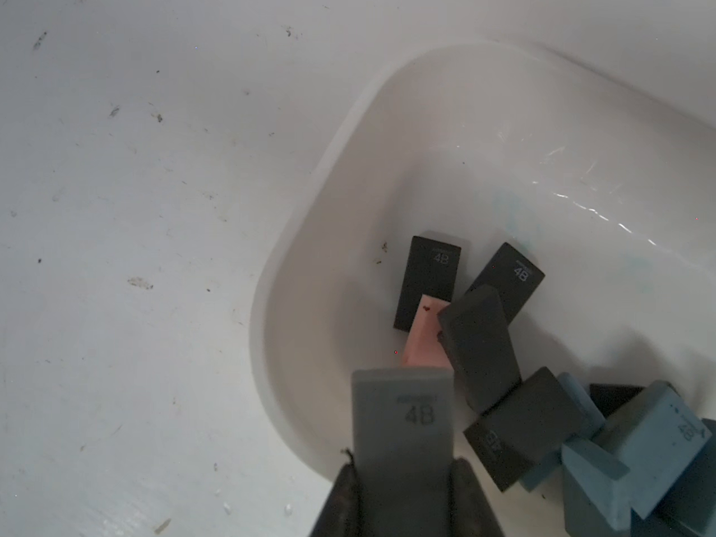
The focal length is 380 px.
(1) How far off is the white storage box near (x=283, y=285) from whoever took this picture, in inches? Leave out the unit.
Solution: 5.4
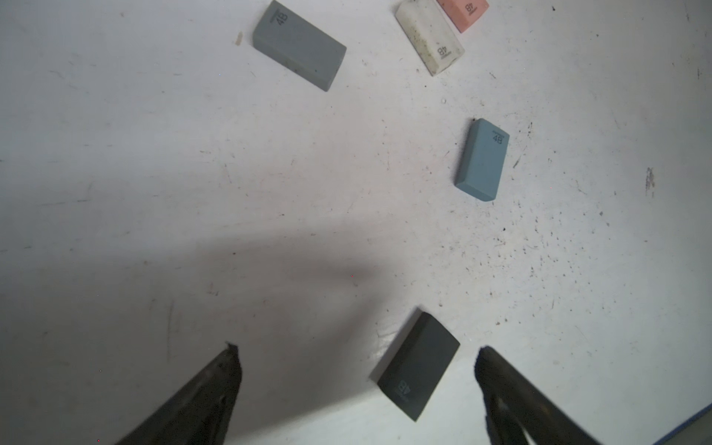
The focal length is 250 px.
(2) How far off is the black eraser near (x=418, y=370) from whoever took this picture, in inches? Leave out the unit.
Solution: 5.1
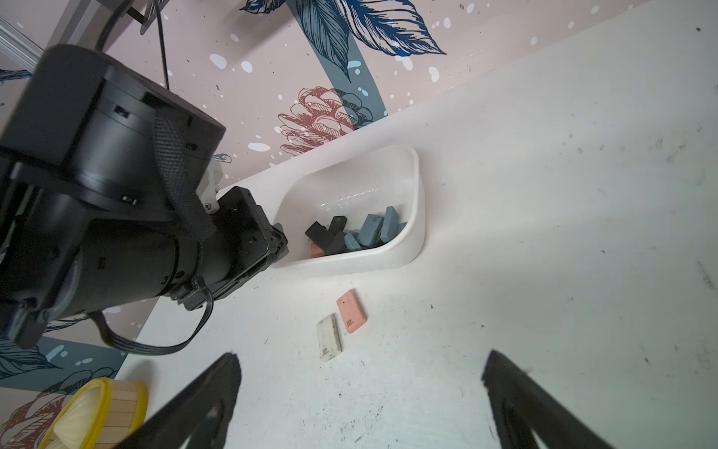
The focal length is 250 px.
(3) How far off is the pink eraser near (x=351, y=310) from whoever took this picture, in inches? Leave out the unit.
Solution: 12.3
